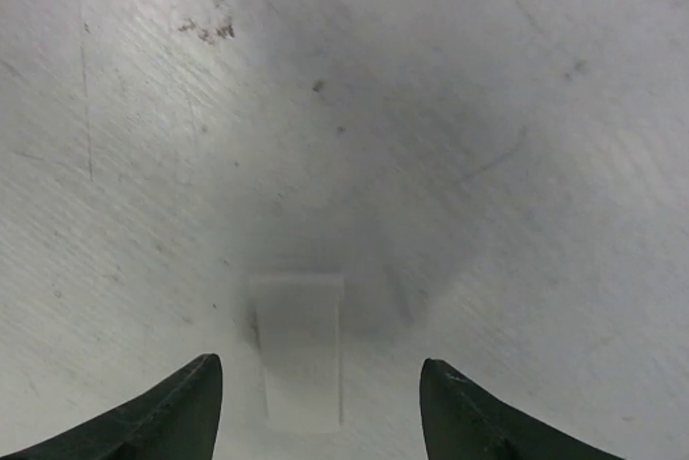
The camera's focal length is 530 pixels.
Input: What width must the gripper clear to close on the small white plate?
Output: I'd say 2.6 centimeters.
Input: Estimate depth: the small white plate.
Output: Approximately 16.7 centimeters.
